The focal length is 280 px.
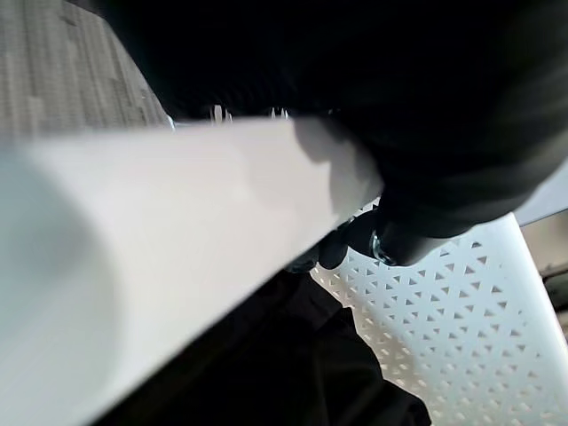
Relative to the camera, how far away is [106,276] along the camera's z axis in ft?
0.137

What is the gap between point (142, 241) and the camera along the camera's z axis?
44 mm

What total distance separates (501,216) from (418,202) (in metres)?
0.023

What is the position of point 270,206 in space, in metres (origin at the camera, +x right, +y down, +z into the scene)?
(-0.005, -0.005, 0.062)

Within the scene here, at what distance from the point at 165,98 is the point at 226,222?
1.90 inches

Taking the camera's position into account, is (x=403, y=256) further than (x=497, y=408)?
No

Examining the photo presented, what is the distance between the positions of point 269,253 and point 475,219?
53 millimetres

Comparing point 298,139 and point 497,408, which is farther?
point 497,408

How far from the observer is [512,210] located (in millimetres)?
70

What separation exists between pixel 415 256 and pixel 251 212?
0.063 meters

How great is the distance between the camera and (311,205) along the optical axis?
2.75 inches

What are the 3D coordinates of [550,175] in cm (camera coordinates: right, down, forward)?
(5.8, -1.2, 6.1)

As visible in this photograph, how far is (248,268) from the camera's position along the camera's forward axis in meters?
0.059

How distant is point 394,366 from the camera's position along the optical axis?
0.796ft

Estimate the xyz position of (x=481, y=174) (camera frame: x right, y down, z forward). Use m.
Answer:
(0.038, -0.011, 0.056)

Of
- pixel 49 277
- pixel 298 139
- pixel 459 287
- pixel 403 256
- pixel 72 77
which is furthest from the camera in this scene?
pixel 72 77

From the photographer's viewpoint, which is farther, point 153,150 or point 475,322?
point 475,322

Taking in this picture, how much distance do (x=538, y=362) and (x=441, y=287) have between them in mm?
72

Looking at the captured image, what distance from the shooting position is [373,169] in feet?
0.266

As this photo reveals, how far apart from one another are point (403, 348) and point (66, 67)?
1.166 meters

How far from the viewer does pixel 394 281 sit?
0.715 feet

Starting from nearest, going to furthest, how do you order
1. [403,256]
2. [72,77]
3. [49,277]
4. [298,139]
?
1. [49,277]
2. [298,139]
3. [403,256]
4. [72,77]

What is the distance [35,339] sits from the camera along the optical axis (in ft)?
0.120
